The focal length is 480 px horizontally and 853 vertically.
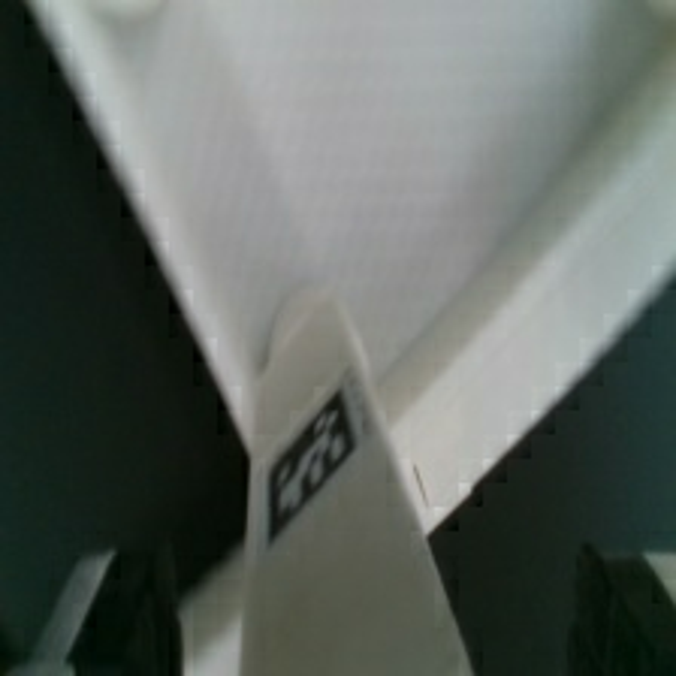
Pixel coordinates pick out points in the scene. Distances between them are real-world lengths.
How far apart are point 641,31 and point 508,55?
53 mm

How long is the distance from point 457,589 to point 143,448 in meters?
0.134

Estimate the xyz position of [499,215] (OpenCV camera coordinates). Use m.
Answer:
(0.060, -0.025, 0.183)

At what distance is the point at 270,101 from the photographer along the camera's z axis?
164 mm

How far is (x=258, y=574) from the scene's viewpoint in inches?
3.56

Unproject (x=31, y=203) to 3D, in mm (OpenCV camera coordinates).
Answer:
(-104, -24, 159)

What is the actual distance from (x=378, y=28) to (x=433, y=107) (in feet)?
0.083

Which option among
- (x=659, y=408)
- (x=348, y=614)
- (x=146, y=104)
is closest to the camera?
(x=348, y=614)

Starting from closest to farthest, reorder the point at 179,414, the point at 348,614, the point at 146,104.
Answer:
1. the point at 348,614
2. the point at 146,104
3. the point at 179,414

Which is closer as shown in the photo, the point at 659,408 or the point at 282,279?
the point at 282,279

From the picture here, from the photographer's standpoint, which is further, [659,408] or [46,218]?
[659,408]

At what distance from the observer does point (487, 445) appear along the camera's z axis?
0.169m

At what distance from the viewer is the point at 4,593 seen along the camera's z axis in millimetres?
180

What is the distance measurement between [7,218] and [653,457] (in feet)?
0.859

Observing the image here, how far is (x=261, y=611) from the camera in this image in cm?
8.4

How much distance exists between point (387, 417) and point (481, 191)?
61 millimetres

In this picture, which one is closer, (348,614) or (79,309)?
(348,614)

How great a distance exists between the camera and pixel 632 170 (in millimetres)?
162

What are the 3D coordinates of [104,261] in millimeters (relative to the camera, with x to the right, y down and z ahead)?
(-83, -14, 166)

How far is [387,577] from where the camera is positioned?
73 millimetres

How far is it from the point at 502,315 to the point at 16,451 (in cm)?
17.4

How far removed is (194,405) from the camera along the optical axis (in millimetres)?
179

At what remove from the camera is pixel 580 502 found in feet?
0.694
